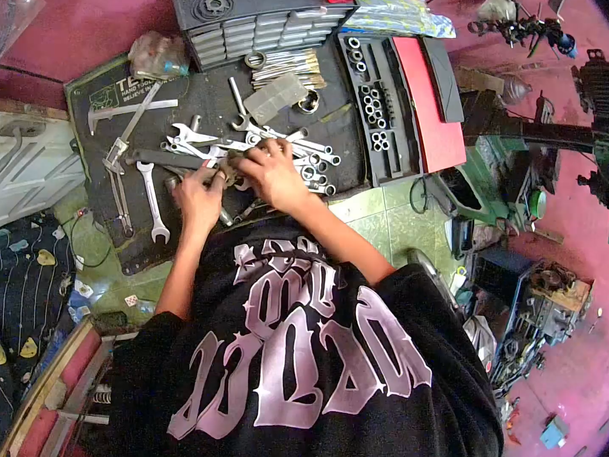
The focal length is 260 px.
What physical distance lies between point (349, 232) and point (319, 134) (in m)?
0.252

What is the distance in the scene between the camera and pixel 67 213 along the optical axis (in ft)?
3.341

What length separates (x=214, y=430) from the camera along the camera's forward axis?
0.156 m

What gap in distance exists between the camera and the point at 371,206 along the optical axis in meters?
1.477

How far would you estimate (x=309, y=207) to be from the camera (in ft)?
1.494

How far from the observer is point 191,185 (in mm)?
400

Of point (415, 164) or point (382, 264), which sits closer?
point (382, 264)

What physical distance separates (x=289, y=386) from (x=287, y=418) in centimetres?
3.4

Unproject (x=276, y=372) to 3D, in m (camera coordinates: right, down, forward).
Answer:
(-0.020, 0.126, 0.204)

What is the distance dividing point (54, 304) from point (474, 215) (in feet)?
8.517

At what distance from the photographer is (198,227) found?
1.311 feet

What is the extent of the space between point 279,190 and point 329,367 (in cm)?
30.2

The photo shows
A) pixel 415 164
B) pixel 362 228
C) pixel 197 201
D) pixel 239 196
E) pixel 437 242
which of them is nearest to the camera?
pixel 197 201

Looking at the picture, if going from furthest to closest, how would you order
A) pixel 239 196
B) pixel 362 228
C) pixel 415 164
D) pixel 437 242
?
pixel 437 242, pixel 362 228, pixel 415 164, pixel 239 196

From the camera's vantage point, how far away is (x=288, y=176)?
447 millimetres

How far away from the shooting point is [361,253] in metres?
0.418

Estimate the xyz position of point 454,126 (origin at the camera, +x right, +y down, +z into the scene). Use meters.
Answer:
(0.450, -0.291, 0.630)

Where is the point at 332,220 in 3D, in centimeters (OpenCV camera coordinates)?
(4.8, -1.3, 45.6)

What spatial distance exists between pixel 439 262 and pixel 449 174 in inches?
25.45

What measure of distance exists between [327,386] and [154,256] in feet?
1.622

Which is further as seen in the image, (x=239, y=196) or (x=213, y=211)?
(x=239, y=196)

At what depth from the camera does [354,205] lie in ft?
4.834

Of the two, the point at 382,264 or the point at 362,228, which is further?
the point at 362,228
